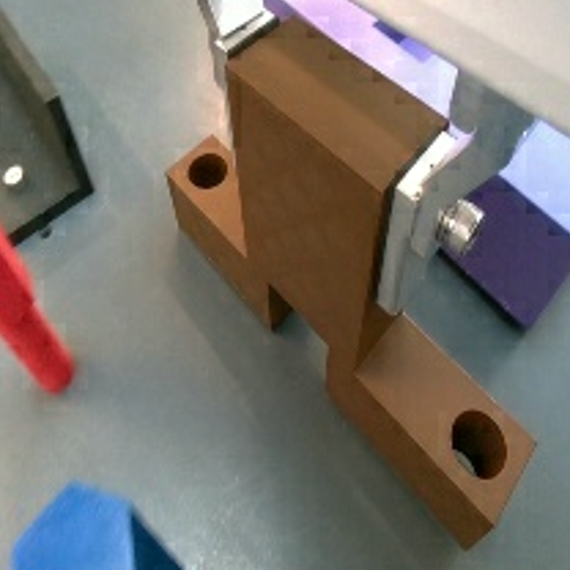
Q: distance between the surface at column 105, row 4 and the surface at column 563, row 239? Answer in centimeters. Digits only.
32.9

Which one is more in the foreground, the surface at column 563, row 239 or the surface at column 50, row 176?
surface at column 563, row 239

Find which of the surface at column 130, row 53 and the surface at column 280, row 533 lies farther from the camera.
surface at column 130, row 53

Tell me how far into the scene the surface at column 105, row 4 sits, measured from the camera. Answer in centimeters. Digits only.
32.9

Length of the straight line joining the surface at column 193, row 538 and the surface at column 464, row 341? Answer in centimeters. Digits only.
14.0

